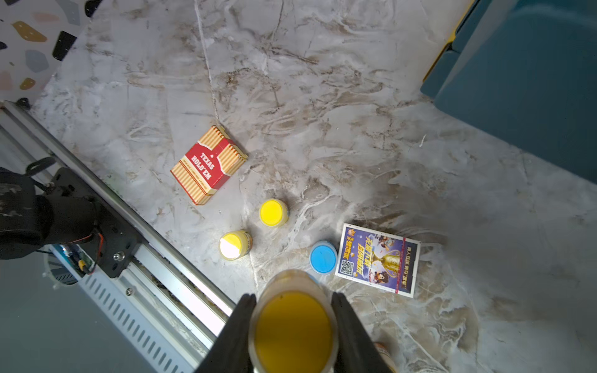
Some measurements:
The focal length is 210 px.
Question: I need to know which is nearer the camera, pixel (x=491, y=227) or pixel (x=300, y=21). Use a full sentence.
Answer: Of pixel (x=491, y=227) and pixel (x=300, y=21), the shallower in depth is pixel (x=491, y=227).

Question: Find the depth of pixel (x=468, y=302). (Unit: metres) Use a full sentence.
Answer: Looking through the camera, pixel (x=468, y=302) is about 0.241 m away.

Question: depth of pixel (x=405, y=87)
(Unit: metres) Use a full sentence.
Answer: In camera coordinates, pixel (x=405, y=87) has a depth of 0.285 m.

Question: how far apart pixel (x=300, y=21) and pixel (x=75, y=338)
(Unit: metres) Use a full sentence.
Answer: Pixel (x=300, y=21) and pixel (x=75, y=338) are 0.563 m apart.

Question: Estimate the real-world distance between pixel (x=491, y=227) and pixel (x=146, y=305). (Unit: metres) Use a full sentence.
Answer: Pixel (x=146, y=305) lies at a distance from pixel (x=491, y=227) of about 0.463 m.

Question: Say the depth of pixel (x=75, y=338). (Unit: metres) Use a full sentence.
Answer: Looking through the camera, pixel (x=75, y=338) is about 0.312 m away.

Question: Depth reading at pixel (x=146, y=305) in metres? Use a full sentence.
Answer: Pixel (x=146, y=305) is at a depth of 0.301 m.

